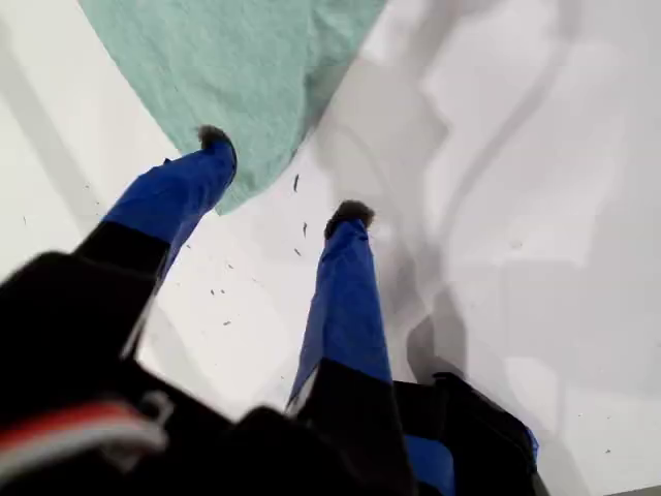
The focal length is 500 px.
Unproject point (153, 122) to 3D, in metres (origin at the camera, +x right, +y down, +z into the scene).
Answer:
(-0.113, -0.082, 0.331)

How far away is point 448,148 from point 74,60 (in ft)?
0.81

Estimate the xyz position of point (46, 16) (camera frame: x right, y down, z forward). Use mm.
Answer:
(-180, -149, 328)

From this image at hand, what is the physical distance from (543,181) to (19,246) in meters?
0.38

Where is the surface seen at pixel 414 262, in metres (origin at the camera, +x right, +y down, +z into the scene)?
(0.053, 0.009, 0.308)

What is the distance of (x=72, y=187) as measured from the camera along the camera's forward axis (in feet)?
1.20

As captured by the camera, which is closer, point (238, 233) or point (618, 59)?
point (618, 59)

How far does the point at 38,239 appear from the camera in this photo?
391mm

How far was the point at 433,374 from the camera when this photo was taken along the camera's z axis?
32.4cm

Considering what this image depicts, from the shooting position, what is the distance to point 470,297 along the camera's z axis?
30.1cm

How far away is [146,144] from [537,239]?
0.25 meters

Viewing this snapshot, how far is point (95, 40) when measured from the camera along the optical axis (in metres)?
0.32

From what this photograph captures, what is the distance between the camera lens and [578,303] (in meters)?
0.27

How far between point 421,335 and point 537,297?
2.93 inches

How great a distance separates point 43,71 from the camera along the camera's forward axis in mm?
343

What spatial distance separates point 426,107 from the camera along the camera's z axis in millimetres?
277

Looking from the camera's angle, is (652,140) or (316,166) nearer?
(652,140)

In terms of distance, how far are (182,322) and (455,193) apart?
22.0 cm

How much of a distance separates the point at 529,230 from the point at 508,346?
0.07 m

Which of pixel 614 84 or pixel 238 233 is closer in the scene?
pixel 614 84

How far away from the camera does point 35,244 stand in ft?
1.29
